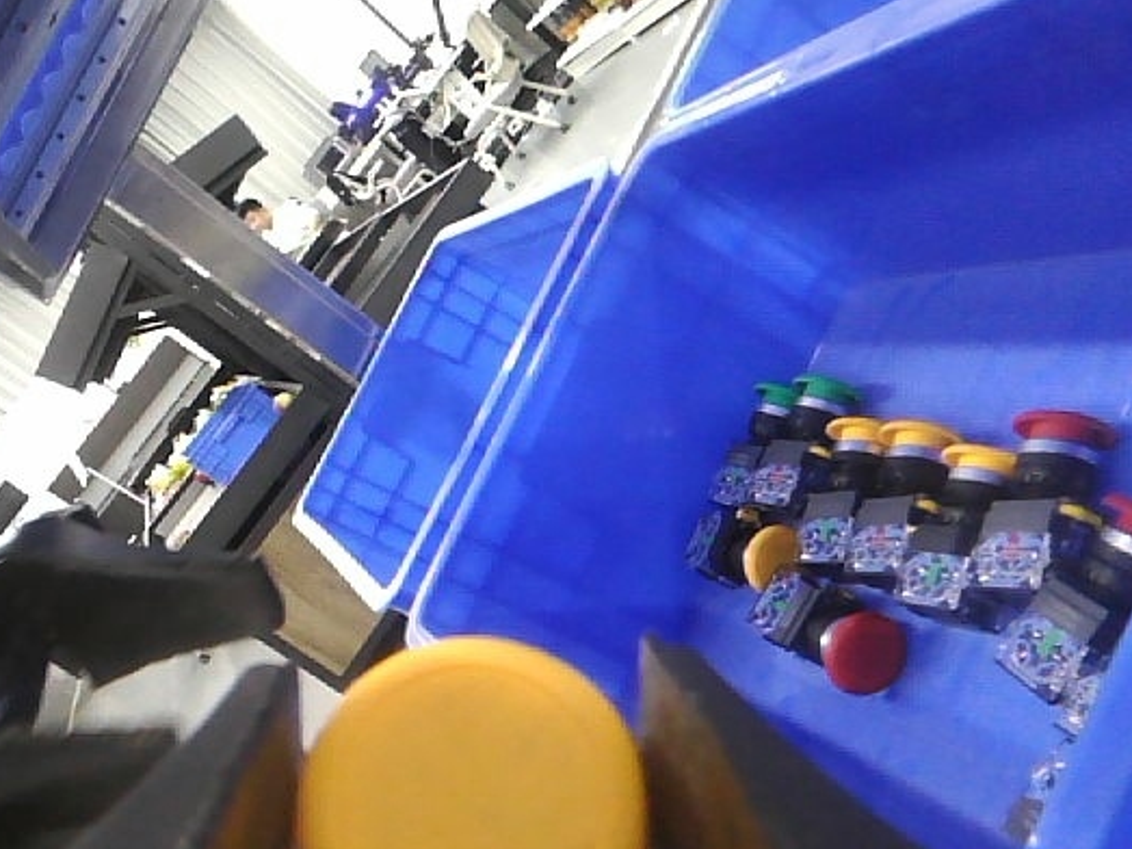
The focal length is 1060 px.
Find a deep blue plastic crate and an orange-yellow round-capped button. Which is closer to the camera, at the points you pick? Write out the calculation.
Deep blue plastic crate: pixel (386, 488), depth ≈ 106.1 cm
Orange-yellow round-capped button: pixel (771, 549), depth ≈ 55.7 cm
Depths: 55.7 < 106.1
Answer: orange-yellow round-capped button
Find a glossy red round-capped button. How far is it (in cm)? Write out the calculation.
Position in the image: (862, 646)
Edges: (864, 611), (864, 694)
Apparent size = 694 − 611 = 83 px
Physical size ≈ 3.7 cm
Depth = focal length × physical size / apparent size = 1060 × 3.7 / 83 = 47.3 cm
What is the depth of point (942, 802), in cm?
43.4
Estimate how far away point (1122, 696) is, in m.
0.215
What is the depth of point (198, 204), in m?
1.035
